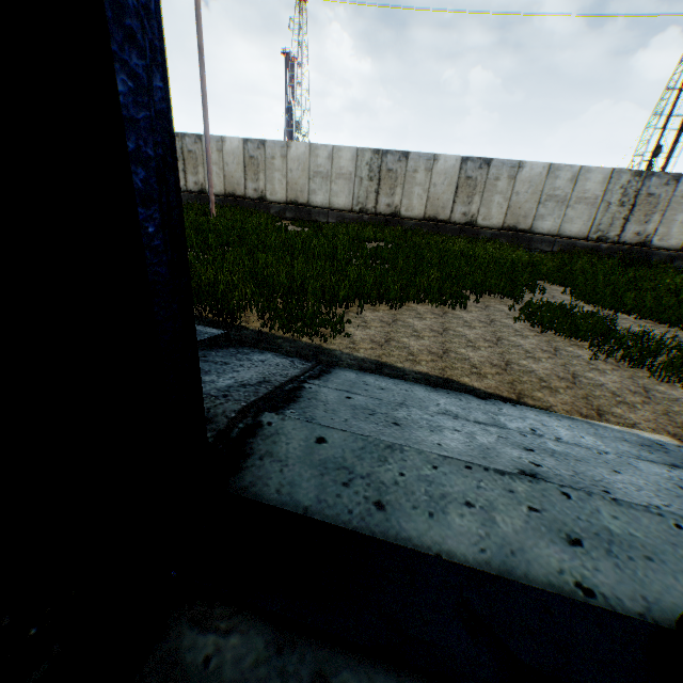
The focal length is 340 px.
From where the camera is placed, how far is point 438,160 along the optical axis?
1580 centimetres

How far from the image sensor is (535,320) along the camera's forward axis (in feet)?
25.2

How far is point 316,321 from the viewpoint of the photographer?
6.05 m

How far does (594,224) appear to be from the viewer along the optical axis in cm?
1523

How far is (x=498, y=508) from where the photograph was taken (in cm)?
225

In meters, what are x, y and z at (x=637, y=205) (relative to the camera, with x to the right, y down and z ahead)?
(12.64, -5.81, 14.57)

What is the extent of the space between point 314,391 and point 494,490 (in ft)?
6.44

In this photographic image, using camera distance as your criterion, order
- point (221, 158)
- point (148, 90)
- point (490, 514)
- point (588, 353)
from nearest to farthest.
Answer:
point (148, 90) < point (490, 514) < point (588, 353) < point (221, 158)

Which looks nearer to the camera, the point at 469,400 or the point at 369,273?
the point at 469,400

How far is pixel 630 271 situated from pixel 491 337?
32.4ft

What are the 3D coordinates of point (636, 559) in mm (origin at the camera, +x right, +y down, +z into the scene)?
(1740, 1287, 2014)

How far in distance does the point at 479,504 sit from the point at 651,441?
3.14m

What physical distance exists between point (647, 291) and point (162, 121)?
12782 mm

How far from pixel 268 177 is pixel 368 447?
1861 centimetres

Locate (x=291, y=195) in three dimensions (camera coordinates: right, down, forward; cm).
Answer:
(-264, -775, 1817)

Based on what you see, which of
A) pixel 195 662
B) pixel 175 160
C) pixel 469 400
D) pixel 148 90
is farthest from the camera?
pixel 469 400

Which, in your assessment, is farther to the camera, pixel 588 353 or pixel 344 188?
pixel 344 188

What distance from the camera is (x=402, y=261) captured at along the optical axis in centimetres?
1057

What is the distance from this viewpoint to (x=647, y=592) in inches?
72.8

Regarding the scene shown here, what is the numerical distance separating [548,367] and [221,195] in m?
19.0

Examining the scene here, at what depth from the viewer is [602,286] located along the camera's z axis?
10.2 meters

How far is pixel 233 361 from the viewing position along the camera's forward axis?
4375 mm

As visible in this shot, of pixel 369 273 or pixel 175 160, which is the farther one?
pixel 369 273
